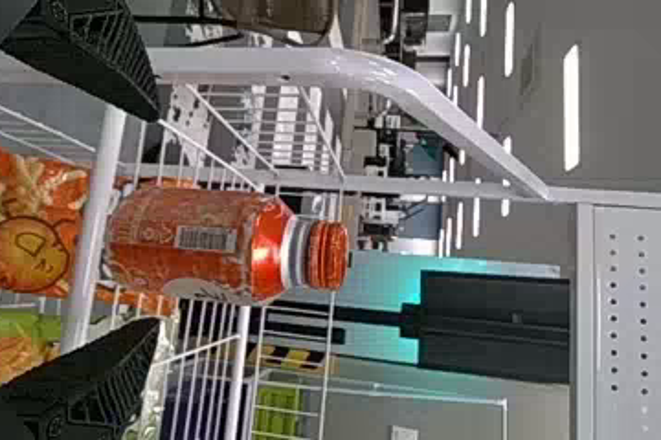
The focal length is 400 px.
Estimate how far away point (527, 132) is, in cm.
528.7
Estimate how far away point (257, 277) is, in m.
0.202
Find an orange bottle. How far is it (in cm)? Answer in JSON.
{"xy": [204, 244], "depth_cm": 20.2}
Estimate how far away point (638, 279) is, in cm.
38.0
